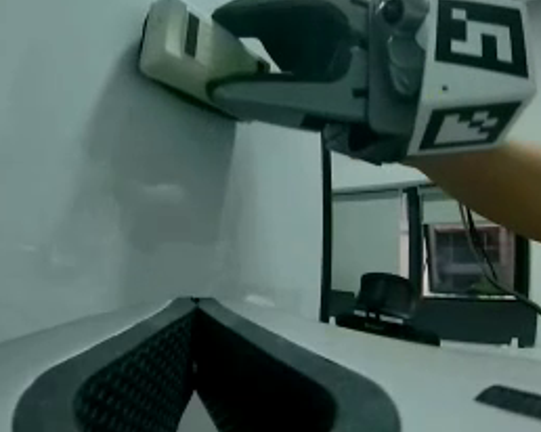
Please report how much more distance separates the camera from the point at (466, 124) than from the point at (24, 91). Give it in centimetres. 5.6 centimetres
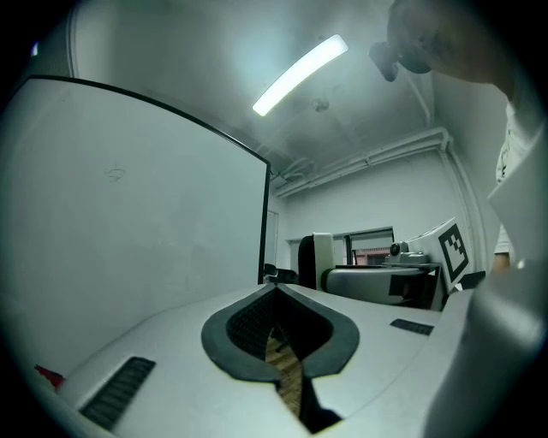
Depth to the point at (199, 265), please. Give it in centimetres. 28.6 centimetres
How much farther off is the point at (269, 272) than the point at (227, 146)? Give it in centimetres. 174.3 centimetres
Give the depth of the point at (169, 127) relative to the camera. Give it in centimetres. 26.4 centimetres
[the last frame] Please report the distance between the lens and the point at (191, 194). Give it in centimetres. 30.1 centimetres
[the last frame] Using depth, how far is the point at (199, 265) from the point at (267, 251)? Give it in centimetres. 254.8 centimetres
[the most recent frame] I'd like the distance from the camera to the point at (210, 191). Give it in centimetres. 34.0 centimetres
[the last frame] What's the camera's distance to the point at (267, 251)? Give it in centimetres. 276.3 centimetres
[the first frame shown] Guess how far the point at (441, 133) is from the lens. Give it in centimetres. 18.3 centimetres
